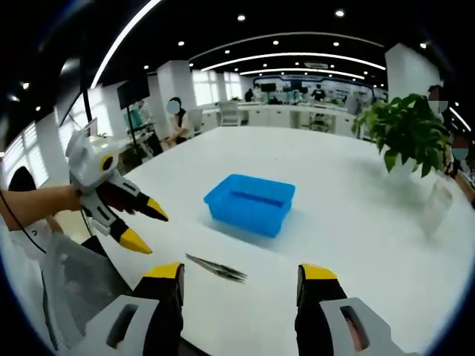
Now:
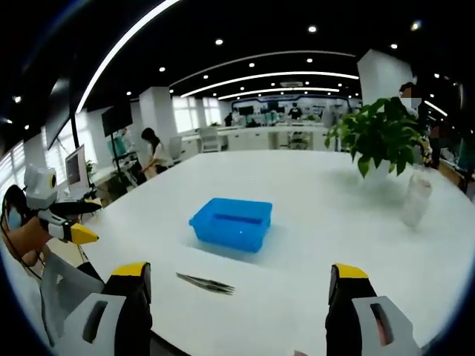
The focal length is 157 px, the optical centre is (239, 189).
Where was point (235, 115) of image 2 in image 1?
[257, 91]
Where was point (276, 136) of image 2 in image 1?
[298, 116]
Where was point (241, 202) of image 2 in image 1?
[262, 181]
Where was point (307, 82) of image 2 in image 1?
[332, 65]
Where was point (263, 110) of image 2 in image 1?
[286, 88]
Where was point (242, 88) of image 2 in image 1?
[265, 65]
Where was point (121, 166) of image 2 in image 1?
[137, 138]
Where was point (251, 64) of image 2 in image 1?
[275, 42]
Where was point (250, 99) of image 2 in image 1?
[273, 77]
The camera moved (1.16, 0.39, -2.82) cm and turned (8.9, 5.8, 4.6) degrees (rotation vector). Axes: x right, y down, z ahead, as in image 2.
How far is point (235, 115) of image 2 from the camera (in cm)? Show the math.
In image 1: (257, 91)
Lens distortion: too large to triangulate
Estimated depth ≈ 529.4 cm
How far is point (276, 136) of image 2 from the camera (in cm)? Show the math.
In image 1: (298, 116)
Lens distortion: too large to triangulate
Estimated depth ≈ 312.9 cm
